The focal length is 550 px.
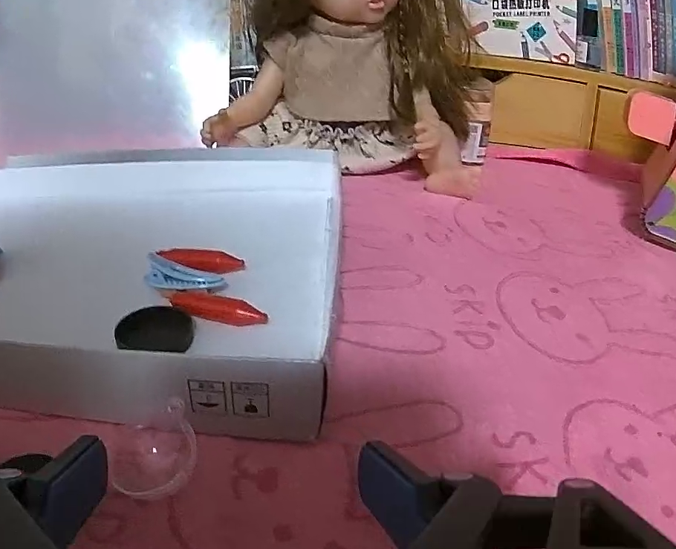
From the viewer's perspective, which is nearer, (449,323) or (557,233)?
(449,323)

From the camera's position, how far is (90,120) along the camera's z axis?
0.426m

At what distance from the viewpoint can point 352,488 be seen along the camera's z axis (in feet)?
0.557

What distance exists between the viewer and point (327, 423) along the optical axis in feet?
0.640

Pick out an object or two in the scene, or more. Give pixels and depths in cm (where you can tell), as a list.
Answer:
- doll (348,64): 40.6 cm
- shallow grey box (65,383): 17.2 cm
- clear plastic half-dome (158,461)

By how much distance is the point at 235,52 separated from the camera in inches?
17.70

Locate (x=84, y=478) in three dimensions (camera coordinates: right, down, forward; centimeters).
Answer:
(-5.3, 4.3, 10.3)

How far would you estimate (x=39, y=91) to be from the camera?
415mm

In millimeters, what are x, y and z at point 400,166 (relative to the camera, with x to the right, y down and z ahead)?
(52, -88, 446)

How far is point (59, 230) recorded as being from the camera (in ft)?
1.036

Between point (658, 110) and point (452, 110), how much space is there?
165 mm

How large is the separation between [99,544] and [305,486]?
68 mm

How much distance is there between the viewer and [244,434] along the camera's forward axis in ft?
0.594

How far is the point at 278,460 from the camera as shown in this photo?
0.178 metres

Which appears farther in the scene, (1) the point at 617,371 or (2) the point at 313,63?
(2) the point at 313,63

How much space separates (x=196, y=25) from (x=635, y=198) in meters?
0.401

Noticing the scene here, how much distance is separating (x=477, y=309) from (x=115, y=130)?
0.331 m
